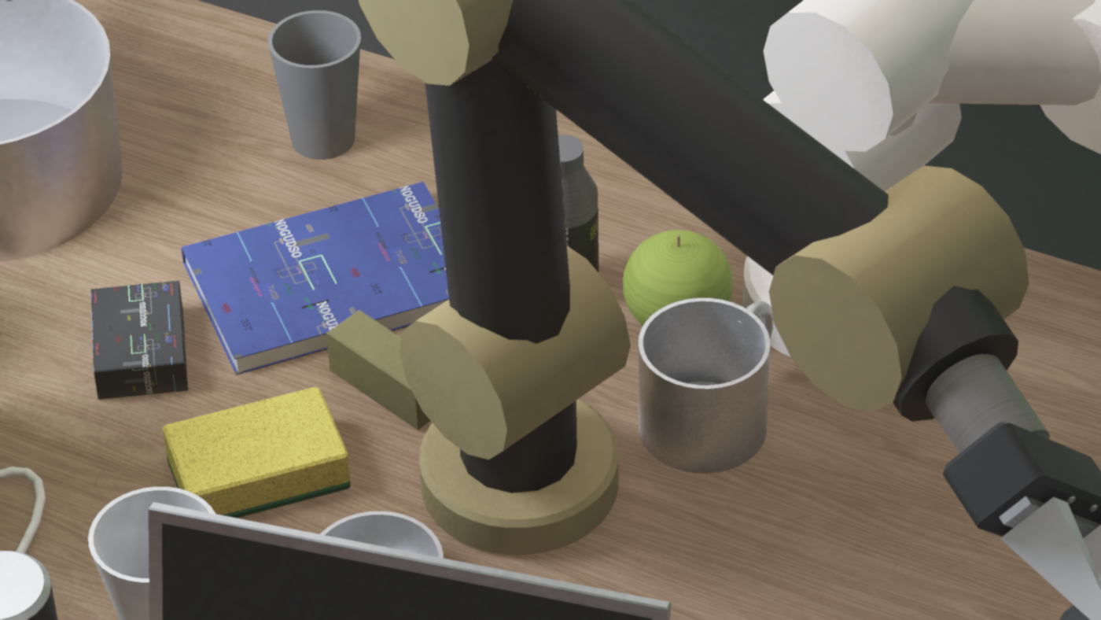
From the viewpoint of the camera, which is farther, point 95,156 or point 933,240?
point 95,156

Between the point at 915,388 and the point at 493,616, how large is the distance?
28.8 cm

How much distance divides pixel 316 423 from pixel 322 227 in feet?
0.749

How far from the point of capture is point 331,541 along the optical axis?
194.2 centimetres

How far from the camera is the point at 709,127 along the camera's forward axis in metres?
1.905

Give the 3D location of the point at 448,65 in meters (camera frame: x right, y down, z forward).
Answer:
(-0.061, -0.147, 1.939)

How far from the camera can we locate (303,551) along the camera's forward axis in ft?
6.392

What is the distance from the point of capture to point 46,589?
79.97 inches

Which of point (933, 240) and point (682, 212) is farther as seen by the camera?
point (682, 212)

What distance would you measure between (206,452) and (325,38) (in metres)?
0.415

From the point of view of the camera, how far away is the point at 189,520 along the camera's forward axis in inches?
77.21

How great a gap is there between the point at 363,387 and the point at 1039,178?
137.4 cm

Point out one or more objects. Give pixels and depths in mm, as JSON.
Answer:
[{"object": "book", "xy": [320, 274], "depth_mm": 2396}, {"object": "box", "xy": [138, 340], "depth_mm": 2330}]

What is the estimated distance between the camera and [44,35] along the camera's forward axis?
2.525 meters

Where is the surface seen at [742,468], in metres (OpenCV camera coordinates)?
(0.135, 0.111, 2.265)

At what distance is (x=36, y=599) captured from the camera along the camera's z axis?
202.3 centimetres

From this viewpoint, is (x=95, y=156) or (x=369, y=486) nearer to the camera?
(x=369, y=486)

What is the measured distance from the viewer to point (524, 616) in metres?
1.927
